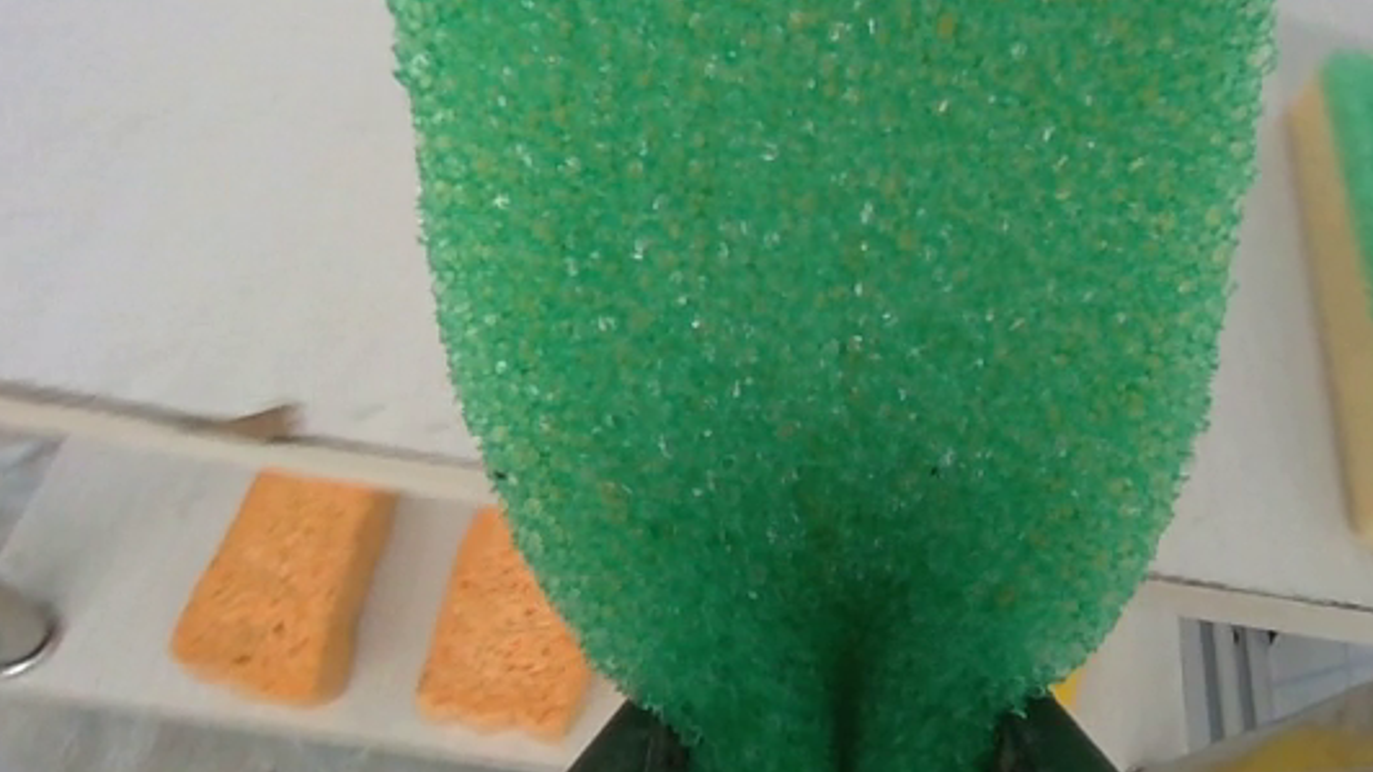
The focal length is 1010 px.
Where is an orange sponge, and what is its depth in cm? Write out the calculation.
Pixel: (267, 628)
Endpoints: (211, 565), (360, 606)
Apparent span = √((360 - 211)² + (606 - 565)²) = 155 px
Physical span ≈ 5.6 cm
Distance from the camera = focal length × physical span / apparent span = 1010 × 5.6 / 155 = 36.5 cm
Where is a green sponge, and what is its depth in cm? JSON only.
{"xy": [840, 138], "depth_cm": 6.7}
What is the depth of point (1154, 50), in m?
0.068
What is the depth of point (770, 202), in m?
0.068
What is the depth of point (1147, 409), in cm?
7.9
